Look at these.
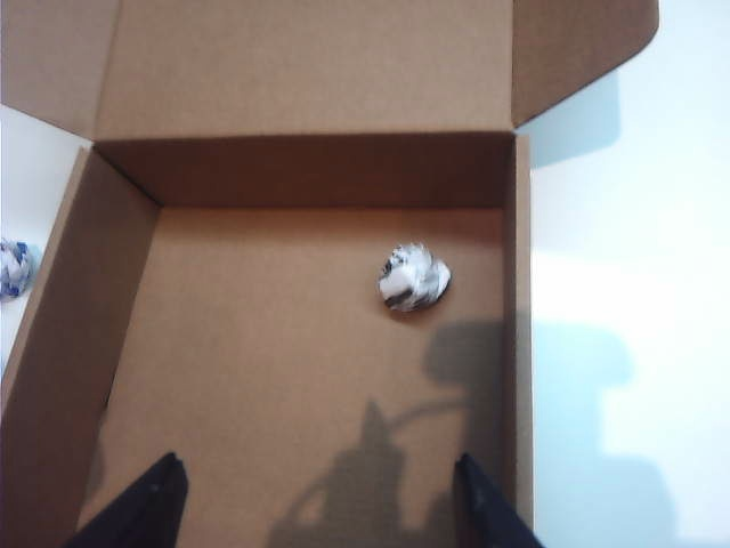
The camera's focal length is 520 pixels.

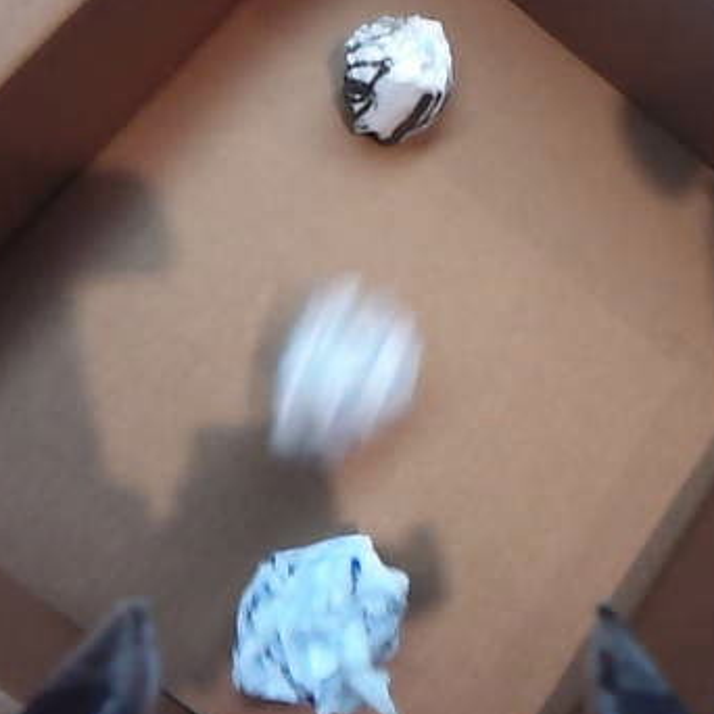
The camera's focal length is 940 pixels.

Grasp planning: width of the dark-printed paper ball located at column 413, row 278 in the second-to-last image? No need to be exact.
Approximately 3cm
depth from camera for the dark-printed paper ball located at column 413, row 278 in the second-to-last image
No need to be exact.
Approximately 23cm
